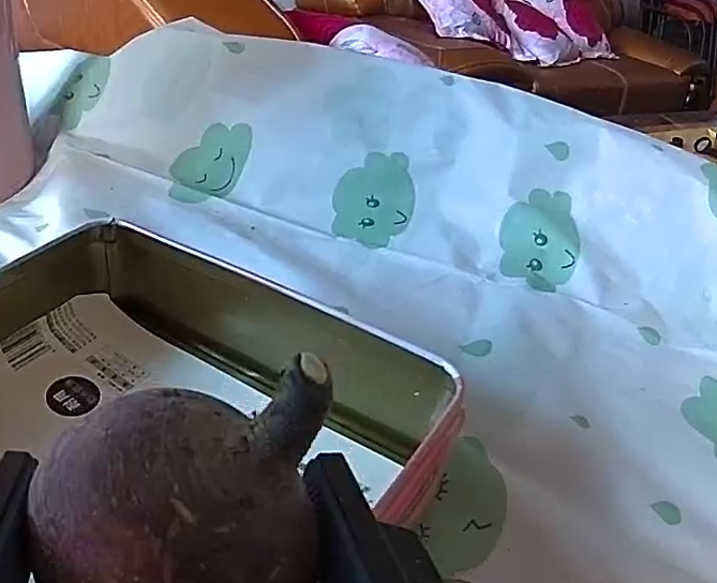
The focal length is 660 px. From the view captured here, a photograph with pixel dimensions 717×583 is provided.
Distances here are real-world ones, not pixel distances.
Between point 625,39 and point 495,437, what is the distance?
11.416ft

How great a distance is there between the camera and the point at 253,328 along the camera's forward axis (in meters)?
0.221

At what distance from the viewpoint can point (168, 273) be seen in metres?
0.230

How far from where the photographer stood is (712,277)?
12.48 inches

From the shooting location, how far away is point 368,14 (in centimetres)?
233.6

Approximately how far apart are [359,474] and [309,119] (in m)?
0.228

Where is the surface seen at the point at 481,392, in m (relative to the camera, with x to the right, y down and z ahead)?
(0.048, 0.038, 0.248)

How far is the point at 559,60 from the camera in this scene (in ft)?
8.332

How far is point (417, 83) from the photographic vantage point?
14.95 inches

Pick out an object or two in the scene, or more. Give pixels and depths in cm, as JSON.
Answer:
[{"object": "purple stemmed fruit", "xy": [174, 540], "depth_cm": 8.0}]

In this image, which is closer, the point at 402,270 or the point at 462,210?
the point at 402,270

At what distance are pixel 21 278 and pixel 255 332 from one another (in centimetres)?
8.3

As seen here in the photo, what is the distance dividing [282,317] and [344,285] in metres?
0.089

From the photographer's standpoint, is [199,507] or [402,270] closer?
[199,507]

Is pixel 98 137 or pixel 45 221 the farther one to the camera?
pixel 98 137

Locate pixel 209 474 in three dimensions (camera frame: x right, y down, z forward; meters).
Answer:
(-0.020, 0.025, 0.087)

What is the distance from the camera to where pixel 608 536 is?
197 millimetres

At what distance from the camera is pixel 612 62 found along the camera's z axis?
9.156 feet
